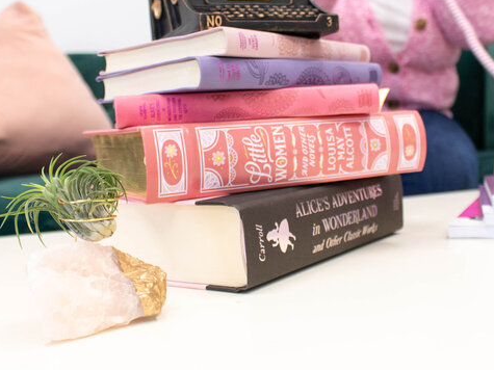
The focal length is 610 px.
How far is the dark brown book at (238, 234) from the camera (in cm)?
49.8
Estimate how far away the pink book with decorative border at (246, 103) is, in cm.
55.2
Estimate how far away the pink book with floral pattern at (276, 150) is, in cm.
53.3
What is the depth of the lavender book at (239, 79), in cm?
55.9
